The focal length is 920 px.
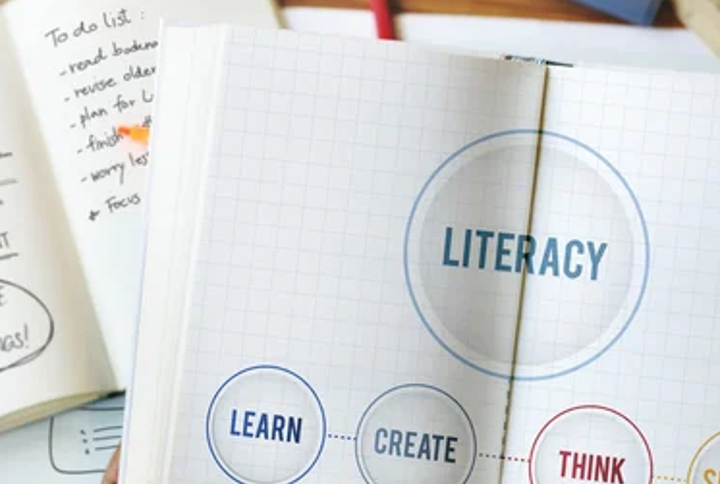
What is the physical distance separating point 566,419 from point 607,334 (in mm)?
53

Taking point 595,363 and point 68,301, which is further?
point 68,301

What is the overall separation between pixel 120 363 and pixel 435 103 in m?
0.31

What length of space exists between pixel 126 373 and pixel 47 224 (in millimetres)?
122

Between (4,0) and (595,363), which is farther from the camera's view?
(4,0)

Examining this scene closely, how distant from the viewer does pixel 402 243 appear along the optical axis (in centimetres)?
51

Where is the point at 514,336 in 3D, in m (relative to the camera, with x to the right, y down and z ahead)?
(0.09, 0.05, 0.51)

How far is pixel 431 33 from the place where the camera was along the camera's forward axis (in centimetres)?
70

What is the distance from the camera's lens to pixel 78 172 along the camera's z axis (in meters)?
0.68

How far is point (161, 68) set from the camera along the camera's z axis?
1.71ft

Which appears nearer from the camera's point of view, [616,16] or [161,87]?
[161,87]

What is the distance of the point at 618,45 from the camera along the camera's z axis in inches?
27.0

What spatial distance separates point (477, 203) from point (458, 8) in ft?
0.83

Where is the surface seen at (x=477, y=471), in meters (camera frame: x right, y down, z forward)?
(0.07, 0.13, 0.51)

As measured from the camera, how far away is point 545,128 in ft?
1.68

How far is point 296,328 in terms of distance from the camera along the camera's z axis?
515 mm

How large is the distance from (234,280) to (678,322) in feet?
0.82

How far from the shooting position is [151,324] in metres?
0.53

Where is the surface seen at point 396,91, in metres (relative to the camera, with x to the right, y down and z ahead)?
(0.02, -0.08, 0.50)

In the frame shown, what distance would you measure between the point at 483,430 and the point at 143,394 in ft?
0.64

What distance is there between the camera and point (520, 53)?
27.2 inches
